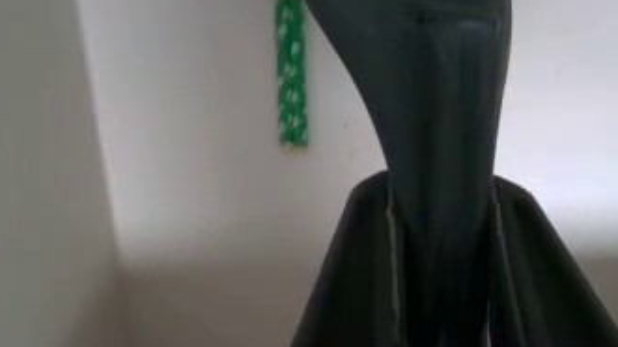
Is the point at (161, 265) more distant from the camera than 600 millimeters? (Y/N)
=> N
Is the point at (368, 138) more distant from the camera than 200 millimeters? (Y/N)
=> Y
Is the point at (234, 133) more distant from the camera than 500 millimeters? (Y/N)
=> N
Is the point at (0, 241) more distant from the camera than 100 millimeters? (Y/N)
=> Y
Is the point at (262, 45) more distant from the camera than 200 millimeters? (Y/N)
=> Y
